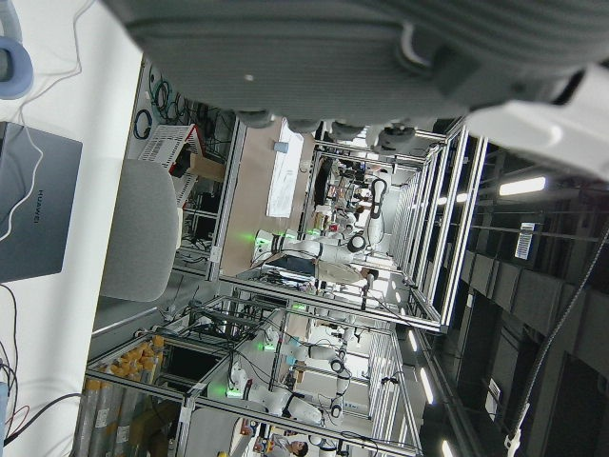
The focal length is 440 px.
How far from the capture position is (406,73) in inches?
3.90

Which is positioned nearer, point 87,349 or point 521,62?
point 521,62

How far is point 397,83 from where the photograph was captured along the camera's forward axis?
10.2 cm

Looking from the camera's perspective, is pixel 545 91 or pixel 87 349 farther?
pixel 87 349

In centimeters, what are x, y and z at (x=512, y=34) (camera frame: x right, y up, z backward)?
(3.7, 3.4, -7.8)

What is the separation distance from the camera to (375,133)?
18.6 cm

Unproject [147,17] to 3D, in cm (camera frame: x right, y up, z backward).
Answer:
(-3.4, 4.5, -9.4)

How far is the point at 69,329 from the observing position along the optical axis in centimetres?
101.4

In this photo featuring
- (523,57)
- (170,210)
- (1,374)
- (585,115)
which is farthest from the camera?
(170,210)

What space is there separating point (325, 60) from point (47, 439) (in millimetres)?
1216

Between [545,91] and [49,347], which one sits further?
[49,347]

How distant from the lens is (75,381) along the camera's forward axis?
3.424 feet

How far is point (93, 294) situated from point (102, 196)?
0.769 feet

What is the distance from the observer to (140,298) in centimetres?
121.0

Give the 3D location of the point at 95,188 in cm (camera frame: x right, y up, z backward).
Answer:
(-48.2, 8.6, -100.8)

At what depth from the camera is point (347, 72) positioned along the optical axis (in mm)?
100

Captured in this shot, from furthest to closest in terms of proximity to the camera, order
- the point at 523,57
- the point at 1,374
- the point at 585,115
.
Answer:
the point at 1,374, the point at 585,115, the point at 523,57

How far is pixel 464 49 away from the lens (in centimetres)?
8.3

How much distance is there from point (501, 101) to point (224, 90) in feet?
0.220

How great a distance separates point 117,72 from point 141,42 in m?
1.036

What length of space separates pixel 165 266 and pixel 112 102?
438 mm

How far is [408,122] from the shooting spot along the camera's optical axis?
163 millimetres

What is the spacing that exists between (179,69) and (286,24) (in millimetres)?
34
